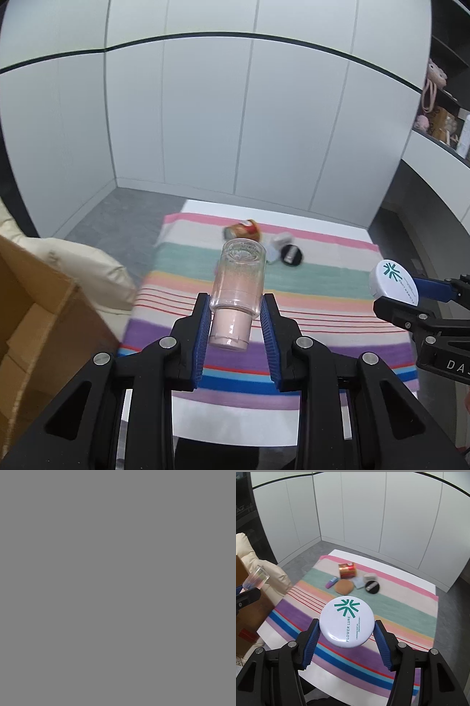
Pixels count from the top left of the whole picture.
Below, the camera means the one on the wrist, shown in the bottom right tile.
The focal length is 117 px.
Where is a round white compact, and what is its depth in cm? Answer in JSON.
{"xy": [347, 621], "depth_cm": 9.9}
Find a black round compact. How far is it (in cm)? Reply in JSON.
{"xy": [372, 587], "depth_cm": 40.2}
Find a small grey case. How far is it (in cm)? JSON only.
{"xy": [370, 576], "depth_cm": 41.4}
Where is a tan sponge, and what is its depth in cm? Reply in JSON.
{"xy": [344, 587], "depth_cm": 41.2}
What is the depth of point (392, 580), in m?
0.440
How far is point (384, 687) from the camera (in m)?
0.214
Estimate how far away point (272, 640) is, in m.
0.302
